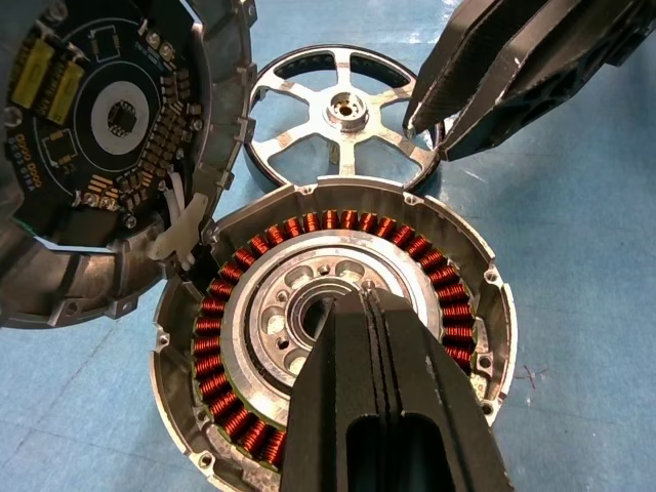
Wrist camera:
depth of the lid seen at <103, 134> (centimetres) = 8.5
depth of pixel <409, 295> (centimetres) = 11.1
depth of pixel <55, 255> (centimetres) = 8.0
